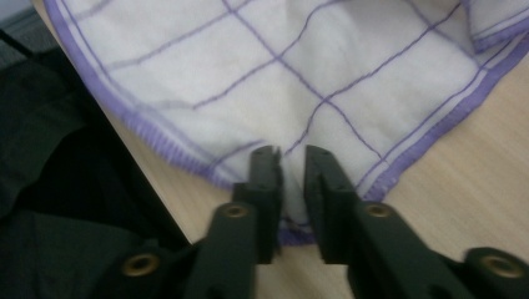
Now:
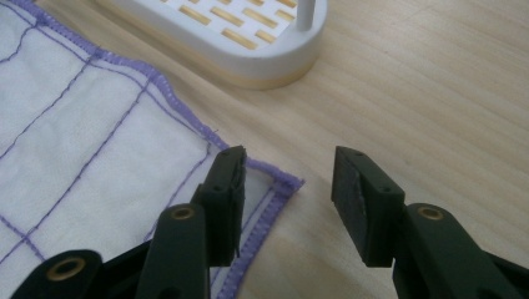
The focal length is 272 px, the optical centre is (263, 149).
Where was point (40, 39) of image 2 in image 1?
out of view
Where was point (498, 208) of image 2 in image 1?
out of view
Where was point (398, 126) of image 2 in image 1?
out of view
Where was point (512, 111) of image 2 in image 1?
out of view
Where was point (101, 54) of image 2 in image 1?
out of view
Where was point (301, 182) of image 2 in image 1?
out of view
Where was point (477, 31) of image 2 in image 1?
out of view
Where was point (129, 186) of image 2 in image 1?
out of view
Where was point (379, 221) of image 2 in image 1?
on the gripper
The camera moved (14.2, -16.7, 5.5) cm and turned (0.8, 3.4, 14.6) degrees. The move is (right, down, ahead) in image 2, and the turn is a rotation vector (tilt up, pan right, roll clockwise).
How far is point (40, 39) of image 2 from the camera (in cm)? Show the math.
Same point in image 1: out of view, so can't triangulate
Estimated depth ≈ 16.5 cm
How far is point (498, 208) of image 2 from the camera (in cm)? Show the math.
Same point in image 1: out of view, so can't triangulate
Estimated depth ≈ 11.7 cm
